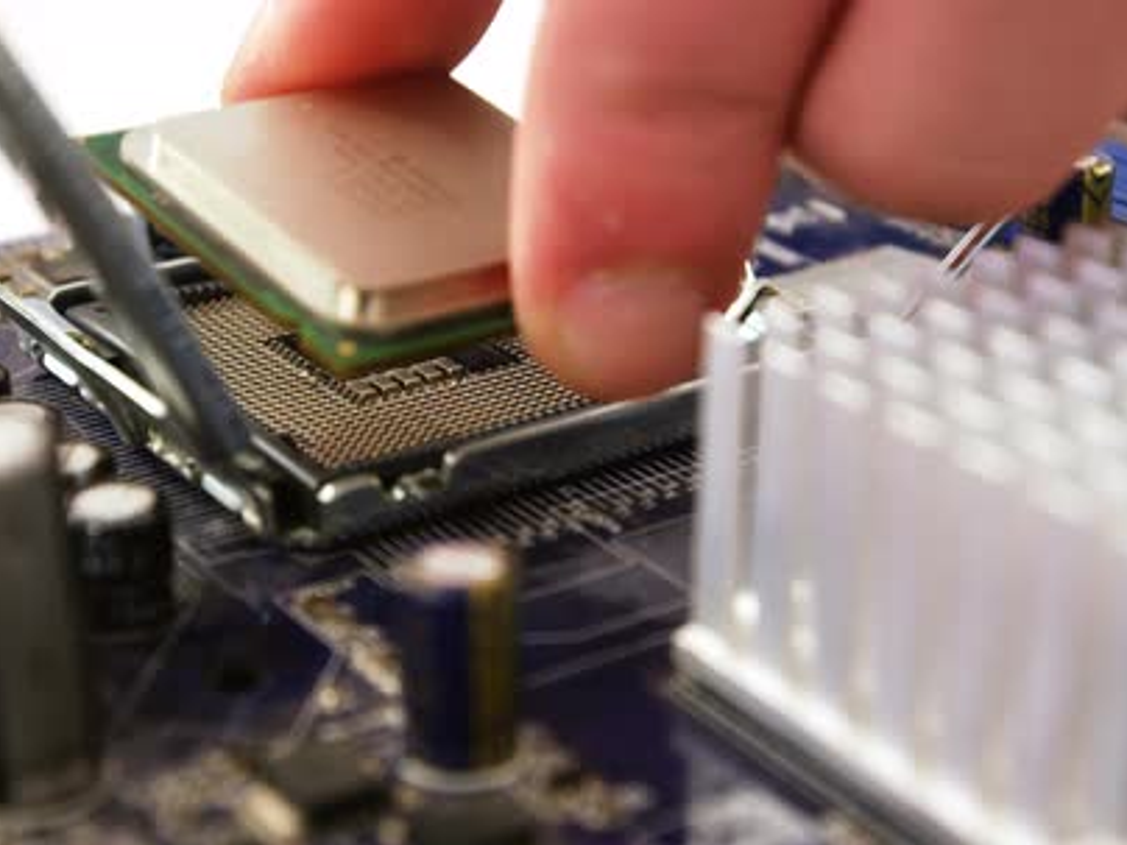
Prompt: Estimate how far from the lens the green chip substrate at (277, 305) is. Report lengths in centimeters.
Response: Its depth is about 22.2 centimeters.

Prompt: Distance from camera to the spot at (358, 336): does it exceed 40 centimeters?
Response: no

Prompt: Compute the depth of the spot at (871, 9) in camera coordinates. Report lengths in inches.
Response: 8.5 inches or so.

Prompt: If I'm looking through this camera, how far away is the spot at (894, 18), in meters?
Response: Looks like 0.214 meters.

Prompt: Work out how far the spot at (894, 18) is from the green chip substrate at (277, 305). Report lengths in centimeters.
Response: Roughly 4.9 centimeters.

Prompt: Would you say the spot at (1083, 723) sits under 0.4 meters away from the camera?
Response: yes

